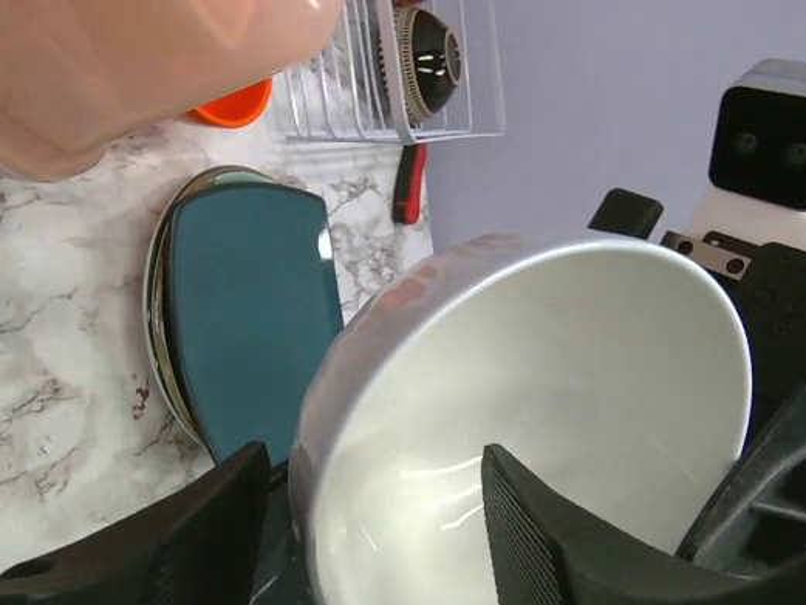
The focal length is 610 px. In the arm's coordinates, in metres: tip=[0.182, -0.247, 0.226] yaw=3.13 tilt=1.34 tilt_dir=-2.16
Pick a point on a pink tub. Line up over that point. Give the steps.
Pink tub: pixel (71, 70)
Spot straight below the gripper: (373, 455)
Offset right in the picture ≈ -0.040 m
Offset up in the picture ≈ 0.094 m
Picture right, in the arm's axes = (cos(yaw), sin(yaw)) = (cos(3.13), sin(3.13)) = (-1.000, 0.012)
Picture up, in the arm's axes = (-sin(yaw), cos(yaw)) = (-0.012, -1.000)
Move = offset right · picture right + offset up · picture up = -0.040 · (-1.000, 0.012) + 0.094 · (-0.012, -1.000) = (0.039, -0.094) m
Target = tip + move = (0.182, -0.247) + (0.039, -0.094) = (0.221, -0.341) m
Distance to move = √(0.039² + (-0.094)²) = 0.102 m
Lined up to begin with (within 0.02 m)? 0.102 ≥ 0.02, so no
